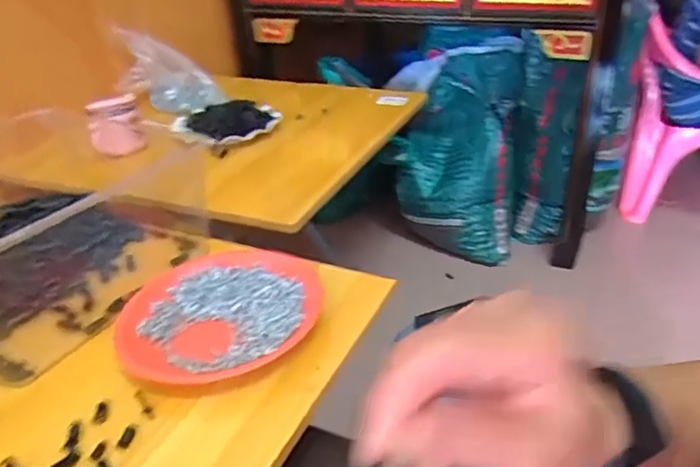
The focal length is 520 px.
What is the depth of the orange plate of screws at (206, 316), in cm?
53.8
